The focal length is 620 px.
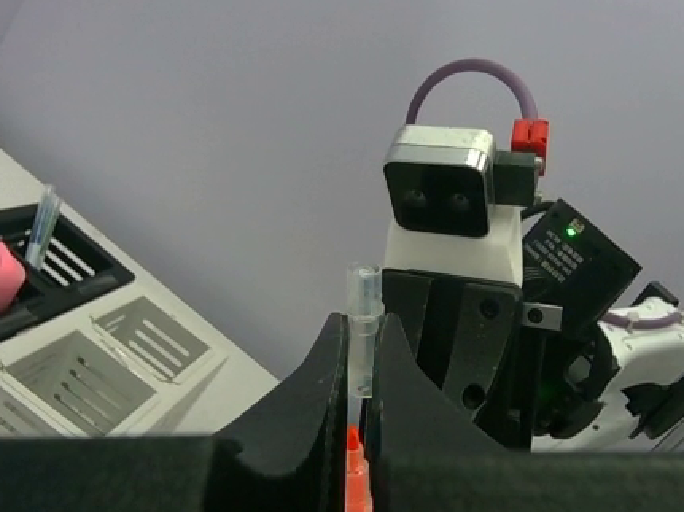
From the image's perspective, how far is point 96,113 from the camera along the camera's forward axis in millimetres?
872

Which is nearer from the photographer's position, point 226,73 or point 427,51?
point 427,51

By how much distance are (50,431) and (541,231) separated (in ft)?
1.024

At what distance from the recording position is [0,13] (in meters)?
0.856

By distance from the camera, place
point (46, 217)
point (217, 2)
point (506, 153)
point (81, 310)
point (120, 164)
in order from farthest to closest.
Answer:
point (120, 164) > point (217, 2) > point (46, 217) > point (81, 310) > point (506, 153)

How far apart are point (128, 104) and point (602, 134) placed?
0.615 meters

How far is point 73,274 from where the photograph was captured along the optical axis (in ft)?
1.876

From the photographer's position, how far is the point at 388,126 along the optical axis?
77.1cm

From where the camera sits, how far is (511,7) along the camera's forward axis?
707 millimetres

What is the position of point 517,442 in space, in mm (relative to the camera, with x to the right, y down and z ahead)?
(70, 74, 241)

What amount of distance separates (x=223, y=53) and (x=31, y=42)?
0.929 ft

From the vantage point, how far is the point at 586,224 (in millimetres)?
299

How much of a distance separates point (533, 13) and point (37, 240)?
1.874 ft

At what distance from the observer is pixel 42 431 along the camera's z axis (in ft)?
1.290

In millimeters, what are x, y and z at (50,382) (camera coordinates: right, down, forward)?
(-216, 94, 477)

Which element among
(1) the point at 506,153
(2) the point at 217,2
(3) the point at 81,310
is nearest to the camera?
(1) the point at 506,153

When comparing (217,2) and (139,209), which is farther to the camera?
(139,209)

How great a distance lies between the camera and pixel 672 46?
66.7cm

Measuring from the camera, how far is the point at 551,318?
0.783 ft

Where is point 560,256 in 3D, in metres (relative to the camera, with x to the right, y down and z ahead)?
(0.110, 0.000, 0.303)

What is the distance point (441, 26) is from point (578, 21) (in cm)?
15.8

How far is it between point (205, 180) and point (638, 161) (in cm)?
54.9
